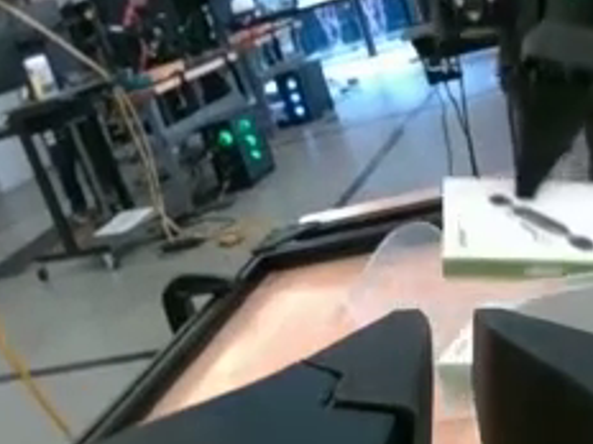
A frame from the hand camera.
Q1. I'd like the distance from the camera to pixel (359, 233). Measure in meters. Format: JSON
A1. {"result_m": 0.867}

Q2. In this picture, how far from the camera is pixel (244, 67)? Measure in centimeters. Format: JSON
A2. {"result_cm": 452.7}

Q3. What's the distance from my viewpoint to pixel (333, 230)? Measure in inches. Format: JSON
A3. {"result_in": 35.2}

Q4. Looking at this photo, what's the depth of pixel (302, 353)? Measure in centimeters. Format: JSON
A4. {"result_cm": 66.8}

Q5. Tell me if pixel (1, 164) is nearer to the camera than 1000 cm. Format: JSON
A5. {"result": true}

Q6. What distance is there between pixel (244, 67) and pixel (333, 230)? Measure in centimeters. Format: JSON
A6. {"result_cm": 374.4}

